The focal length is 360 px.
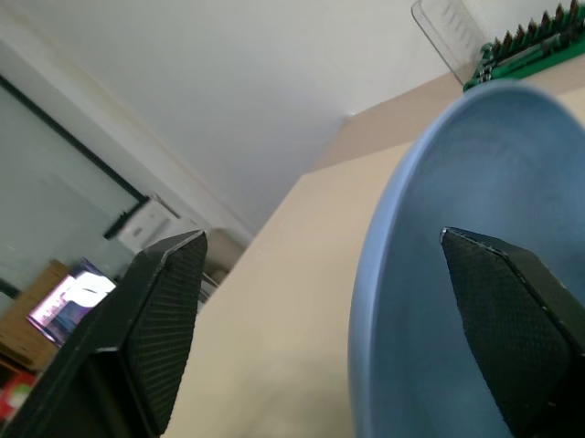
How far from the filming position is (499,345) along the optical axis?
0.07 metres

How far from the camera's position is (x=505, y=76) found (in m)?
0.48

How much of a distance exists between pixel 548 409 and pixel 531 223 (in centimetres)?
11.9

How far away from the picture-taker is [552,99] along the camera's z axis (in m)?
0.15

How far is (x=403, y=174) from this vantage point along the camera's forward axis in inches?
3.85

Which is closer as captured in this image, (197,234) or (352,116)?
(197,234)

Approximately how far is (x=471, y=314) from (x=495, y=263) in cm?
1.7

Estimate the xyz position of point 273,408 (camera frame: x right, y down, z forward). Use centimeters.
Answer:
(-1.4, 19.5, 36.7)

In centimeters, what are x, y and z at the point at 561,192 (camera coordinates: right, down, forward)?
(12.3, -1.2, 16.0)

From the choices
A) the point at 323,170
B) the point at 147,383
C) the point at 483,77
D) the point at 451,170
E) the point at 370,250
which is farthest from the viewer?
the point at 323,170

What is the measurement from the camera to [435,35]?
521mm

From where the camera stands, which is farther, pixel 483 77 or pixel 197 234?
pixel 483 77

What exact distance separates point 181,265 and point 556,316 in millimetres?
73

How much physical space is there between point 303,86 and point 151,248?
849 mm

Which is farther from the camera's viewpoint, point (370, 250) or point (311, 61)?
point (311, 61)

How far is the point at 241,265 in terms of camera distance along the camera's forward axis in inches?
27.76

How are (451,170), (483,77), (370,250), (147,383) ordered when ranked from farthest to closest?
1. (483,77)
2. (451,170)
3. (370,250)
4. (147,383)

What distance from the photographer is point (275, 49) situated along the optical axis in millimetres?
819

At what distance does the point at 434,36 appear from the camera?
51.9cm

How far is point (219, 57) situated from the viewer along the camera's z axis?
928 mm

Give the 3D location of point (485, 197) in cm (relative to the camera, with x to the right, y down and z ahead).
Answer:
(8.3, -0.9, 15.1)

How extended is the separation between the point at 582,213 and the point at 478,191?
0.05m

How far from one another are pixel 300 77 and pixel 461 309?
32.79 inches
